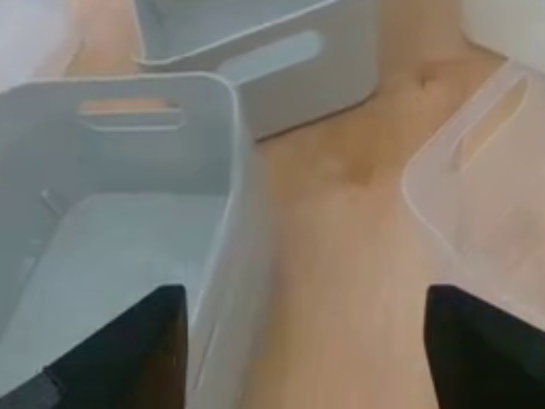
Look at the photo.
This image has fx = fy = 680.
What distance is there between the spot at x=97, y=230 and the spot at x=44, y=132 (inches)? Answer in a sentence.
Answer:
The real-world distance between the spot at x=97, y=230 and the spot at x=44, y=132 is approximately 2.4in.
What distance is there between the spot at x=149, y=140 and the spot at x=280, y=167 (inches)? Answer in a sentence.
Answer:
The real-world distance between the spot at x=149, y=140 and the spot at x=280, y=167 is approximately 3.4in.
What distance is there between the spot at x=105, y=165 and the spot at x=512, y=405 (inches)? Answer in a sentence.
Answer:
The real-world distance between the spot at x=105, y=165 and the spot at x=512, y=405 is approximately 12.2in.
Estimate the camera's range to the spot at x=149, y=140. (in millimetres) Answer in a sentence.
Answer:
The estimated depth of the spot at x=149, y=140 from the camera is 339mm.
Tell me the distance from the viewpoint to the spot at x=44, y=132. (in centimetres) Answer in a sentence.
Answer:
The camera sees the spot at x=44, y=132 at a depth of 34.3cm.
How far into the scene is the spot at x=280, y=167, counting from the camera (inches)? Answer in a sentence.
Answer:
From the lens, the spot at x=280, y=167 is about 15.5in away.
